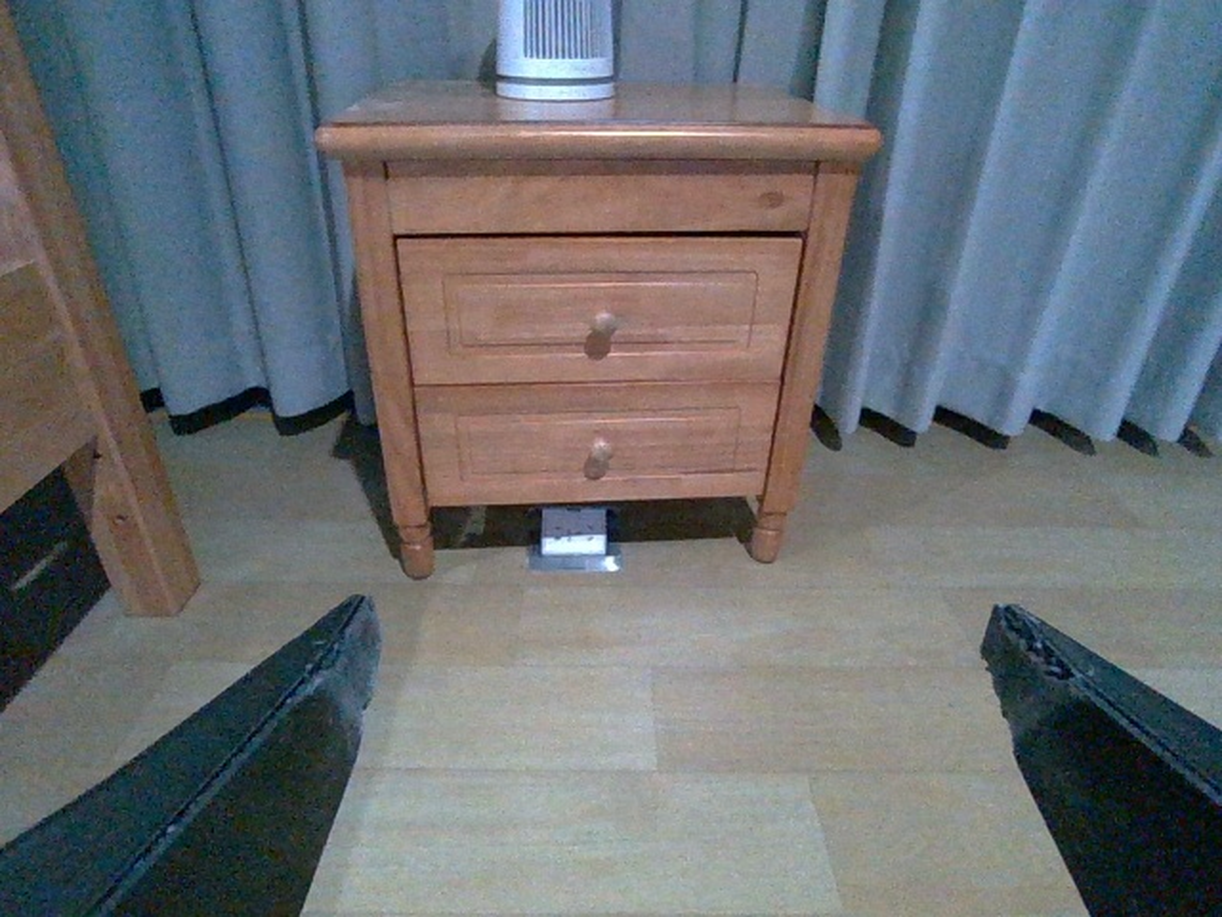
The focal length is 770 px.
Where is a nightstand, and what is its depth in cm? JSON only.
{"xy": [596, 277], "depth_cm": 70.6}
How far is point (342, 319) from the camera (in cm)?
107.8
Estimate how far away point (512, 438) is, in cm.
77.7
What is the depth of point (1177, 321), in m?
1.059
